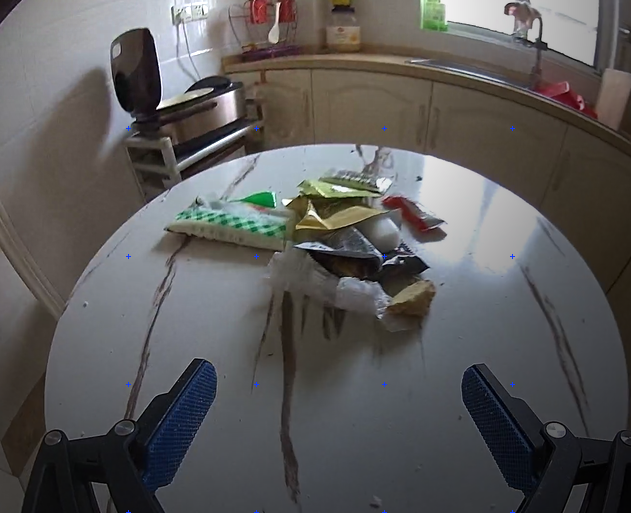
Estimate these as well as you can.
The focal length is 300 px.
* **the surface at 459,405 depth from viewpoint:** 16.9 centimeters
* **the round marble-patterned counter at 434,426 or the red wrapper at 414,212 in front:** the round marble-patterned counter
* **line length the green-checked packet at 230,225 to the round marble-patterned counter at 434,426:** 25.5 centimeters
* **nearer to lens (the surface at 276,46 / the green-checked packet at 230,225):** the green-checked packet at 230,225
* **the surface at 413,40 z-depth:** 111.2 centimeters
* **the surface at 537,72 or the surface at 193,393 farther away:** the surface at 537,72
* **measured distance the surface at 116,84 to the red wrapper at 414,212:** 97.3 centimeters
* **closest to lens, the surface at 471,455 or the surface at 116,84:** the surface at 471,455
